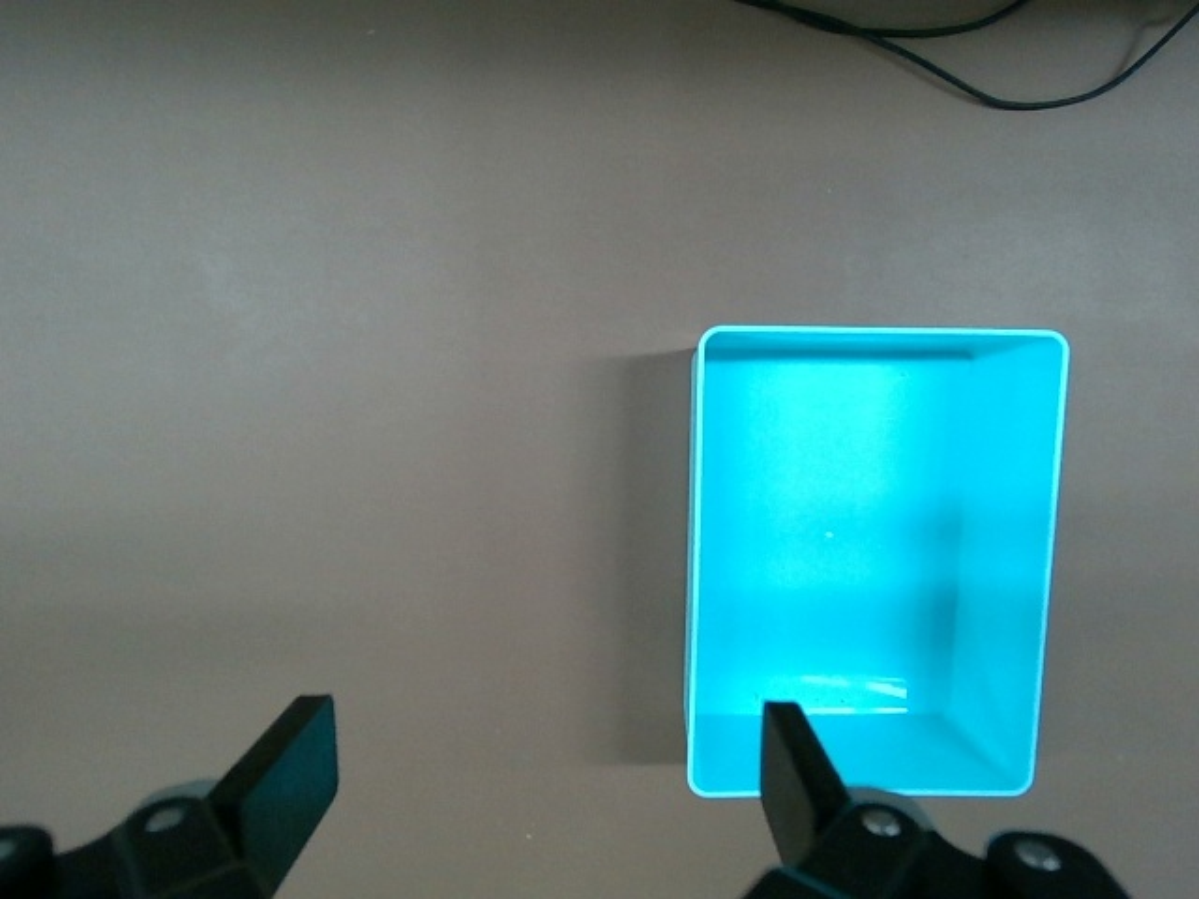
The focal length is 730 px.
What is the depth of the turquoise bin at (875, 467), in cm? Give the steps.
True size ≈ 25.6 cm
Edges: (691, 558), (1050, 568)
Apparent size = √((1050 − 691)² + (568 − 558)²) = 359 px
Depth = focal length × true size / apparent size = 730 × 25.6 / 359 = 52.1 cm
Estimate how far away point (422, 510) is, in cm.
57.6
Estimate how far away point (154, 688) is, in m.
0.59
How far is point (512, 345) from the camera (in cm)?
56.4
